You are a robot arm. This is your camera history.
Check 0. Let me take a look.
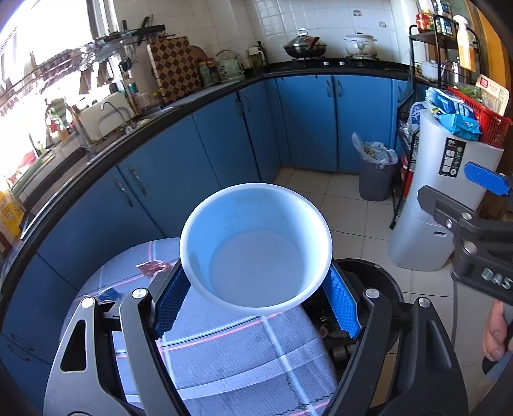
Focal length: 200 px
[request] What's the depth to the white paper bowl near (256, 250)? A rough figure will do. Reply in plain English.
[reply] By my estimate, the white paper bowl near (256, 250) is 14 centimetres from the camera.
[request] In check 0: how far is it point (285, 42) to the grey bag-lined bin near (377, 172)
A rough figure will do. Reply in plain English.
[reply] Between point (285, 42) and the grey bag-lined bin near (377, 172), the distance is 132 centimetres.
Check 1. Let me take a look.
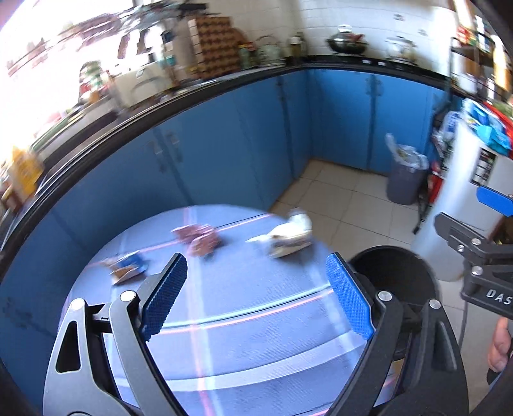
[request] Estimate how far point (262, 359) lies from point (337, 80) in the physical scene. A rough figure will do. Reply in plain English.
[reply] The actual distance between point (337, 80) and point (262, 359) is close to 136 centimetres.
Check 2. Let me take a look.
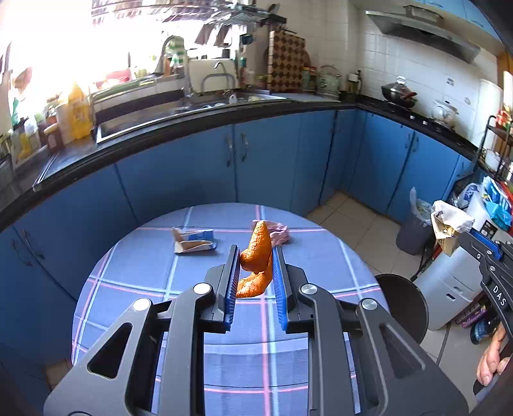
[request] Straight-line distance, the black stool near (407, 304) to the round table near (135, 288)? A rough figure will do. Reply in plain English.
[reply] The real-world distance between the black stool near (407, 304) and the round table near (135, 288) is approximately 63 centimetres.
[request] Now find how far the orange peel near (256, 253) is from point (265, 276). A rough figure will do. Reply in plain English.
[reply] Point (265, 276) and the orange peel near (256, 253) are 3 centimetres apart.
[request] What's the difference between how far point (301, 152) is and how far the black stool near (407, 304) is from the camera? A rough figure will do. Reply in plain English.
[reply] Measured from the camera, point (301, 152) sits behind the black stool near (407, 304) by 57 centimetres.
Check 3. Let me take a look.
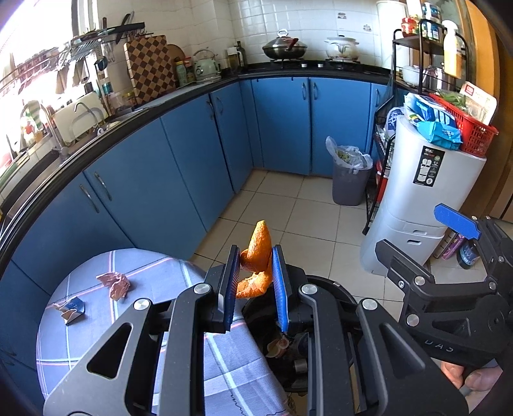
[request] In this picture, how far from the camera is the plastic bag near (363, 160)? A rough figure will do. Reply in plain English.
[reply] The distance between the lens and the plastic bag near (363, 160) is 99 centimetres.
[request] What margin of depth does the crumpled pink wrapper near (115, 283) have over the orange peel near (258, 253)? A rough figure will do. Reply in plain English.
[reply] The front-to-back separation from the orange peel near (258, 253) back to the crumpled pink wrapper near (115, 283) is 16 centimetres.
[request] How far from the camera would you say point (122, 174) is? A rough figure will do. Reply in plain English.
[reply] Relative to the camera, point (122, 174) sits at a depth of 56 centimetres.
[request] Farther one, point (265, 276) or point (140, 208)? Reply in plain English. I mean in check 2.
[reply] Of point (265, 276) and point (140, 208), the one farther from the camera is point (140, 208).
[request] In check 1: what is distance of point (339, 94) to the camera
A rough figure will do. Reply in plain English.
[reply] Point (339, 94) sits 104 centimetres from the camera.
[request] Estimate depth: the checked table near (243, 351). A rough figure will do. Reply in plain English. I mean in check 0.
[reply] The checked table near (243, 351) sits 21 centimetres from the camera.
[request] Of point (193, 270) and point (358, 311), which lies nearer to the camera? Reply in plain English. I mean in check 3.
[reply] The nearer to the camera, of point (193, 270) and point (358, 311), is point (358, 311).
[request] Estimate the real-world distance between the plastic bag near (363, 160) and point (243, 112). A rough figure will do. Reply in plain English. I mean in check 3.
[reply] As the crow flies, the plastic bag near (363, 160) to point (243, 112) is 83 centimetres.
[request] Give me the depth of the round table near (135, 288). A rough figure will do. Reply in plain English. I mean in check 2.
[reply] The round table near (135, 288) is at a depth of 29 centimetres.
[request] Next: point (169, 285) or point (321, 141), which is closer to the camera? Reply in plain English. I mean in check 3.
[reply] Comparing point (169, 285) and point (321, 141), the smaller distance from the camera belongs to point (169, 285).
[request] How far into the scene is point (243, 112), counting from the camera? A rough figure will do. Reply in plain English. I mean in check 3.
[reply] Point (243, 112) appears at a camera distance of 124 centimetres.
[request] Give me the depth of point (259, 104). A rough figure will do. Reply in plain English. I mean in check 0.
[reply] The range from the camera to point (259, 104) is 112 centimetres.
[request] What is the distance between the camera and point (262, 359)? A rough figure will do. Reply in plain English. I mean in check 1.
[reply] From the lens, point (262, 359) is about 17 centimetres away.
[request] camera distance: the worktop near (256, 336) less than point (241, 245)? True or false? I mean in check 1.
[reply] true
